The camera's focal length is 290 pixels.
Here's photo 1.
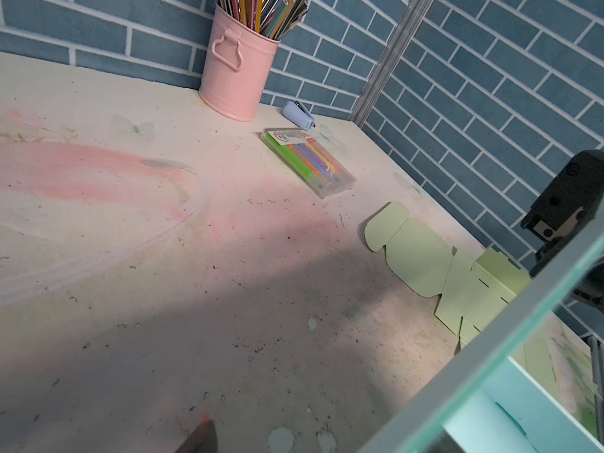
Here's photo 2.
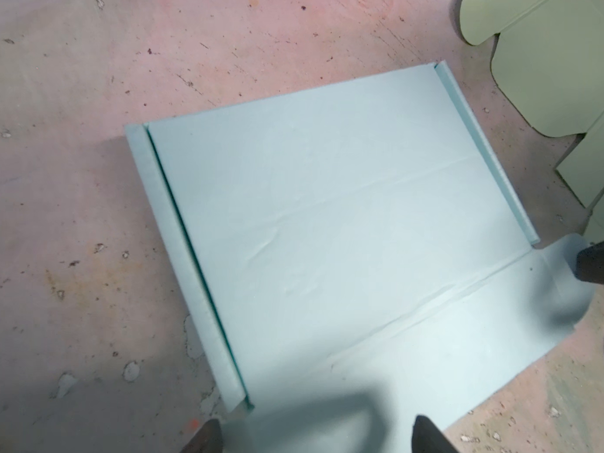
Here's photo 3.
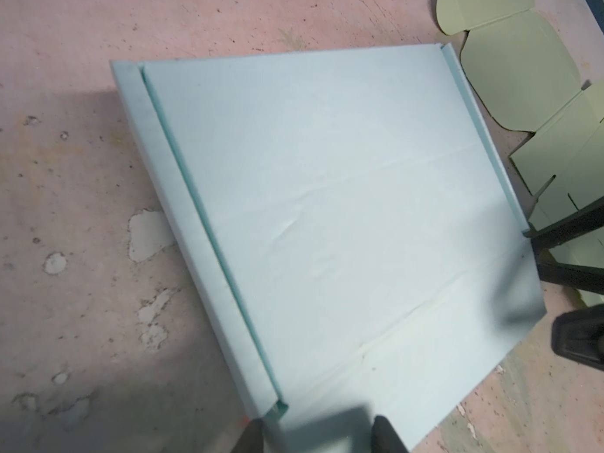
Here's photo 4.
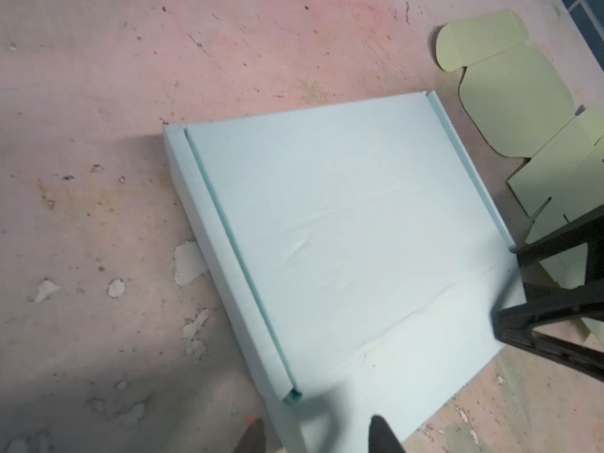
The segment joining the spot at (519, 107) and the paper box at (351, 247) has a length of 30 cm.
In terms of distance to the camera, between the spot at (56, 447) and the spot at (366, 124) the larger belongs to the spot at (366, 124).
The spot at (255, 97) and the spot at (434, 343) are 16 cm apart.
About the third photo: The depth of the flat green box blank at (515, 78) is 28 cm.
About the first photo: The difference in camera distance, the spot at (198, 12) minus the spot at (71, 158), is 19 cm.
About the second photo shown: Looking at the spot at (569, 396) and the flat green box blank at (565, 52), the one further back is the flat green box blank at (565, 52).
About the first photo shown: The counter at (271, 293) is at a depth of 27 cm.
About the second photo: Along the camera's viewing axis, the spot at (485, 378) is 11 cm out.
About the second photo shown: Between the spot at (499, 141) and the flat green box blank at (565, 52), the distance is 13 cm.
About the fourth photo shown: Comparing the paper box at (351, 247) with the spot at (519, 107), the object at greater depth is the spot at (519, 107).
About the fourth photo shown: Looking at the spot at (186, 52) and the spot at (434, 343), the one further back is the spot at (186, 52).
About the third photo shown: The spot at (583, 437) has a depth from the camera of 17 cm.
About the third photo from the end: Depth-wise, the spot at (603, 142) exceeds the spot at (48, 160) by 9 cm.
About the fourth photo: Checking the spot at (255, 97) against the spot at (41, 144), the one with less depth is the spot at (41, 144).
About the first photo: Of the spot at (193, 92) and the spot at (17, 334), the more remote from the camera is the spot at (193, 92).
